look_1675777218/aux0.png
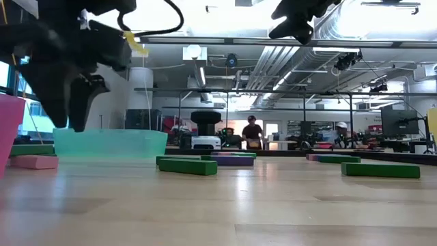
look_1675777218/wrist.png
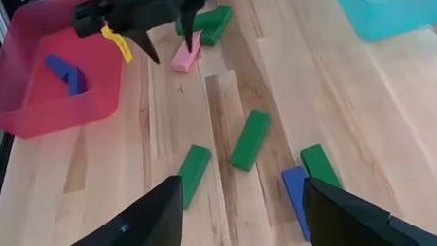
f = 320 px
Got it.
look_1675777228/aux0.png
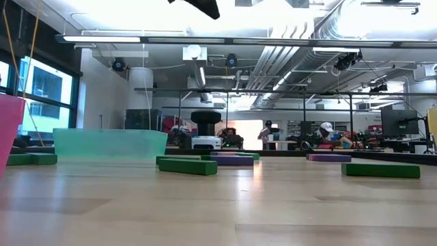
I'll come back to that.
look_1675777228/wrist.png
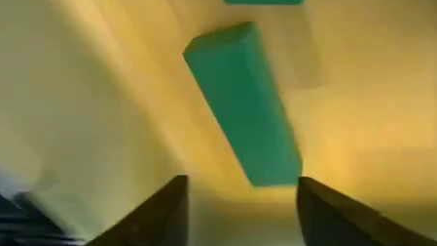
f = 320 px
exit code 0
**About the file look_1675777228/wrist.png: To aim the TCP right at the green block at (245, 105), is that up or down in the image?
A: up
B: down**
A

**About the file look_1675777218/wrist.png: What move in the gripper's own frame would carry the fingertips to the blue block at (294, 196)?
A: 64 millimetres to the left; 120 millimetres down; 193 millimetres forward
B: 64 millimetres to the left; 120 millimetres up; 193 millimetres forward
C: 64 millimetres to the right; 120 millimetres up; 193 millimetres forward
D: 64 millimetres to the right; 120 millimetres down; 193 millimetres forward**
D

